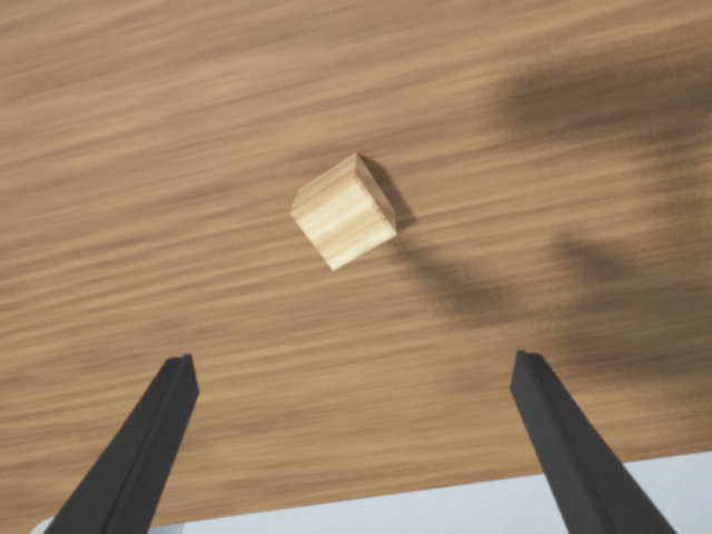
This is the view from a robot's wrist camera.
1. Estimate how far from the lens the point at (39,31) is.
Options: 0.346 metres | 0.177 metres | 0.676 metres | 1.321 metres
0.177 metres
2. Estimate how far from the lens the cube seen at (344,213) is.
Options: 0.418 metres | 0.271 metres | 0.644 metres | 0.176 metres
0.176 metres
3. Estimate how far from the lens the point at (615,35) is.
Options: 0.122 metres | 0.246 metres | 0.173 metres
0.173 metres
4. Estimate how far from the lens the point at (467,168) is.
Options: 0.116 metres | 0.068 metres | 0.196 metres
0.196 metres
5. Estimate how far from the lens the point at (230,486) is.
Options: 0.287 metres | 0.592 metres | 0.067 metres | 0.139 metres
0.287 metres
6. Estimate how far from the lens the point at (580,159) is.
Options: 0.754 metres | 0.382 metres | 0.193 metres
0.193 metres
